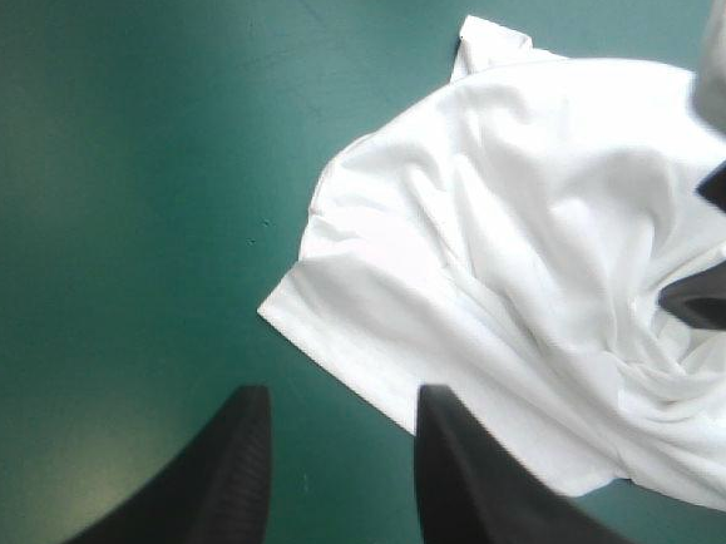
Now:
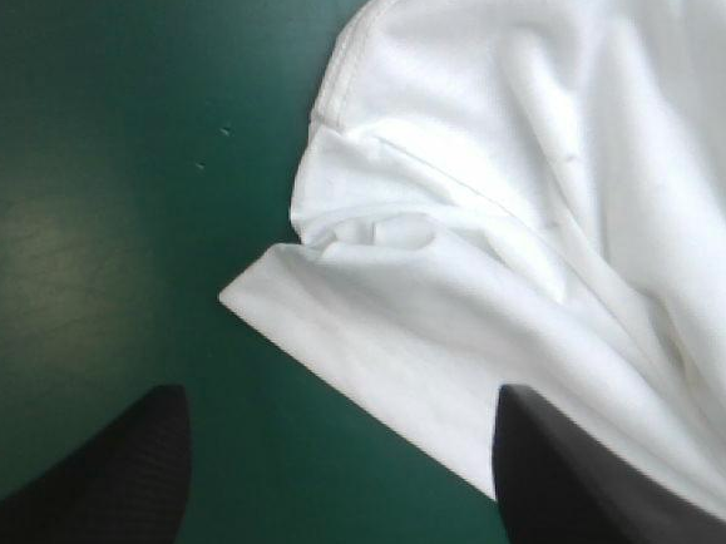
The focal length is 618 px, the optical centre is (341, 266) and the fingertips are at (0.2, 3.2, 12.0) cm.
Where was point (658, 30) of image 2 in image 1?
[482, 159]
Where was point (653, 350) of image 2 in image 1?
[512, 329]
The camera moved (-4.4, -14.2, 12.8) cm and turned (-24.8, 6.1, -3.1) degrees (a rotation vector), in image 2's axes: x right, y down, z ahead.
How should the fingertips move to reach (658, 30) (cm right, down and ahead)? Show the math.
In image 1: (482, 159)
Lens distortion: small
Without the rotation = (482, 159) rotated by (24.8, -6.1, 3.1) degrees = (448, -146)
Shift in x = 448 - 658 = -210 px
Pixels from centre = 448 - 341 = 107 px
Depth = (focal length * move right - pixels from centre * move ahead) / shift = (618 * (-4.4) - 107 * 12.8) / (-210) = (-2719.2 - 1369.6) / (-210) = -4088.8 / (-210) = 19.5 cm
Right of the camera ~ 9.9 cm
Down from the camera ~ -7.3 cm
From the fingertips = (right, down, depth) - fingertips = (9.9, -7.3, 19.5) - (0.2, 3.2, 12.0) = (9.7, -10.5, 7.5) cm
Between the fingers? no
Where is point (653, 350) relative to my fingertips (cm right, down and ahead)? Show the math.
In image 1: (512, 329)
Lens distortion: small
Without the rotation = (512, 329) rotated by (24.8, -6.1, 3.1) degrees = (452, 63)
Shift in y = 63 - 350 = -287 px
Pixels from centre = 63 - 266 = -203 px
Depth = (focal length * move down - pixels from centre * move ahead) / shift = (618 * (-14.2) - (-203) * 12.8) / (-287) = (-8775.6 - (-2598.4)) / (-287) = -6177.2 / (-287) = 21.5 cm
Right of the camera ~ 10.7 cm
Down from the camera ~ 2.9 cm
From the fingertips = (right, down, depth) - fingertips = (10.7, 2.9, 21.5) - (0.2, 3.2, 12.0) = (10.5, -0.3, 9.5) cm
Between the fingers? no
